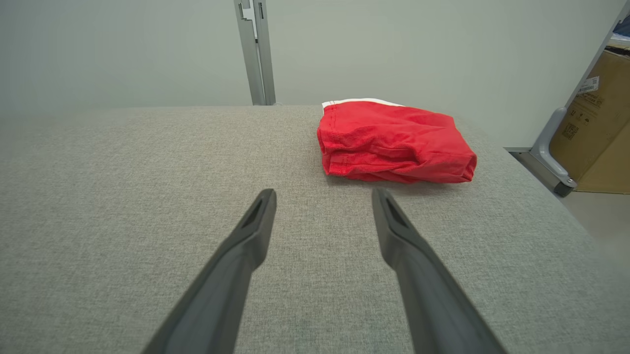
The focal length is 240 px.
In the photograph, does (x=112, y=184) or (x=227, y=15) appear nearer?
(x=112, y=184)

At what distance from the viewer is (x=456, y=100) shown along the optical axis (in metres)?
0.734

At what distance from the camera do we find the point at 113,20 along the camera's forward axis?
551 millimetres

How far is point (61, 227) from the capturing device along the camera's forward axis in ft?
0.665

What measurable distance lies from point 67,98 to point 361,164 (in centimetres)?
87.7

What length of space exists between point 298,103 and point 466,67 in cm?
48.6

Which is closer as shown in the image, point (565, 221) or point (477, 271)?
point (477, 271)

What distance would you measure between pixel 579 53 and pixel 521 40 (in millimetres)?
214

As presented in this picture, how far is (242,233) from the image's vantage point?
84mm

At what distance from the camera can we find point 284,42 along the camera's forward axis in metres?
0.611

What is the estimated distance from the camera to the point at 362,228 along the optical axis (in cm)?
21.2

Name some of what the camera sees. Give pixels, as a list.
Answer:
- cardboard box (598, 118)

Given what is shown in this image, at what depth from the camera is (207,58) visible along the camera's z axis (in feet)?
2.033

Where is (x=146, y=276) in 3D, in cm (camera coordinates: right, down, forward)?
(-12.4, 7.5, 17.5)

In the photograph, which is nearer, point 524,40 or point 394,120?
point 394,120

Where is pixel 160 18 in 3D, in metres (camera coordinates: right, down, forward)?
(-0.366, -0.370, 0.557)

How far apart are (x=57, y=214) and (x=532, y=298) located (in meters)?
0.407

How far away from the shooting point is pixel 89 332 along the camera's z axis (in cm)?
14.7
